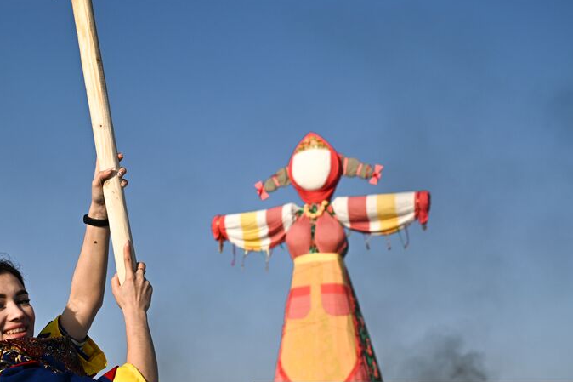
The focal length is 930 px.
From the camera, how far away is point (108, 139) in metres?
3.41

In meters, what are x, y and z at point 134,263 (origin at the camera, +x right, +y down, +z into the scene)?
(-0.52, 0.25, 3.15)

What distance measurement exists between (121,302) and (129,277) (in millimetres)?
91

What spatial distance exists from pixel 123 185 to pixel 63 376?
0.82 metres

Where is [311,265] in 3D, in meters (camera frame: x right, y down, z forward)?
(0.35, 1.08, 13.64)

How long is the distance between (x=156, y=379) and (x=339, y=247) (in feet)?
35.9

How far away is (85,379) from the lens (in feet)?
9.05

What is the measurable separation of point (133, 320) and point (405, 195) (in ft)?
36.9

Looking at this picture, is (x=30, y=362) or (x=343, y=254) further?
(x=343, y=254)

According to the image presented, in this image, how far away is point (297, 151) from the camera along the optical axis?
14.6 meters

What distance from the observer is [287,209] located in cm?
1428

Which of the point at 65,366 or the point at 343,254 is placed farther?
the point at 343,254

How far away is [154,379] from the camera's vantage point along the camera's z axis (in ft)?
9.40

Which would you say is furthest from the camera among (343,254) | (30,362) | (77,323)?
(343,254)

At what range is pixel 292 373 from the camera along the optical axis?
13164 mm

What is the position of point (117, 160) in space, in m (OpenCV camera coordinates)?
(-0.62, -0.11, 3.40)

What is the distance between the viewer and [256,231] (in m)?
14.5

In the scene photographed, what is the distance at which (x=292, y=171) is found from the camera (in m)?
14.4

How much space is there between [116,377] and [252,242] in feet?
38.6

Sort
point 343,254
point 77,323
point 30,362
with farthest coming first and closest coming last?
point 343,254 > point 77,323 > point 30,362

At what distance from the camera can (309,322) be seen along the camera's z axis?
13277 millimetres

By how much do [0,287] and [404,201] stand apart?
11114 millimetres
